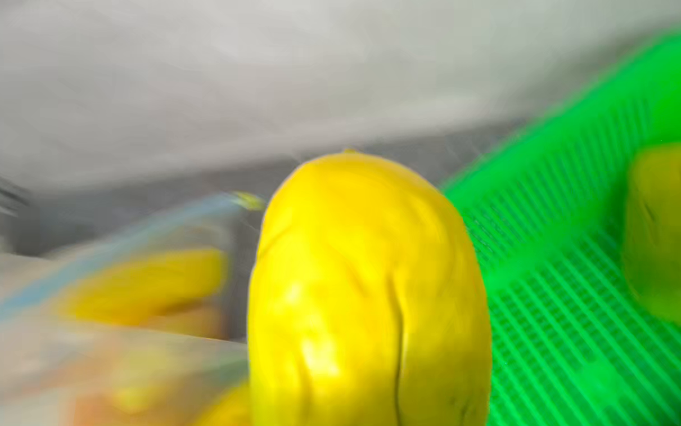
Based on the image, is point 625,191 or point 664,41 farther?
point 625,191

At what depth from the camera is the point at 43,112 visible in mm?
508

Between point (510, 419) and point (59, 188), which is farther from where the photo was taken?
point (59, 188)

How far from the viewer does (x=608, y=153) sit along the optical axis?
0.785ft

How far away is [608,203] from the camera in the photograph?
0.872 ft

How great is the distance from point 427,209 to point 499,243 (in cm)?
20.2

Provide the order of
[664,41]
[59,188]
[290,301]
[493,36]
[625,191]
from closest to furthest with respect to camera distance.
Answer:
1. [290,301]
2. [664,41]
3. [625,191]
4. [493,36]
5. [59,188]

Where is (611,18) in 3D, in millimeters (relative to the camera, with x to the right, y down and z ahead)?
(216, -143, 295)

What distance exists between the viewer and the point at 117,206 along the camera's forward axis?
1.813 feet

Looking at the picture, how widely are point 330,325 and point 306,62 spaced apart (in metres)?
0.347

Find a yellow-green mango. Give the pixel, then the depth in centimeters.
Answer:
(367, 358), 6.5 centimeters

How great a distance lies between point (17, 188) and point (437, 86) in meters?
0.693

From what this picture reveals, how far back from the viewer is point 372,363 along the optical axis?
65 mm

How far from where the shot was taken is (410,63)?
1.178 ft

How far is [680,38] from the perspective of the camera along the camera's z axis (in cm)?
21.1

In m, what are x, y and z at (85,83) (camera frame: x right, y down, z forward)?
(-0.269, -0.126, 0.454)

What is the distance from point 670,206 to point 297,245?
267 mm

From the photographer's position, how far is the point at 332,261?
68 mm
